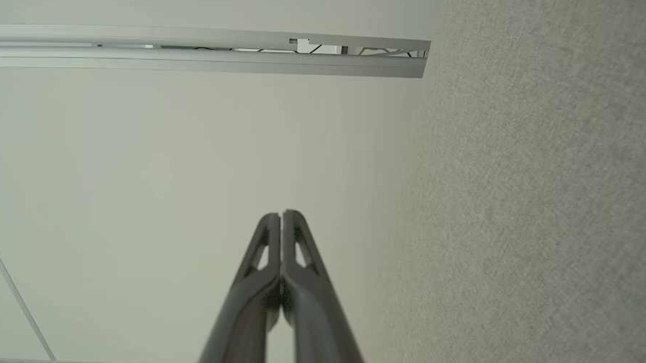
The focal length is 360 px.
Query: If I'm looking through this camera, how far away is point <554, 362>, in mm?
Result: 175 mm.
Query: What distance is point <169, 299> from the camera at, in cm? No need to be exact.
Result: 85 cm.
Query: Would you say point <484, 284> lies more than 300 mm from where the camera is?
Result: Nope.
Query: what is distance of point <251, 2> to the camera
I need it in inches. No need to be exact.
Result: 23 in.
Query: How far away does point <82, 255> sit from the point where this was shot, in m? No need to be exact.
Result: 0.76 m.
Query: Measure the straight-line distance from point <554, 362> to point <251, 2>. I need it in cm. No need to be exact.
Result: 59 cm.
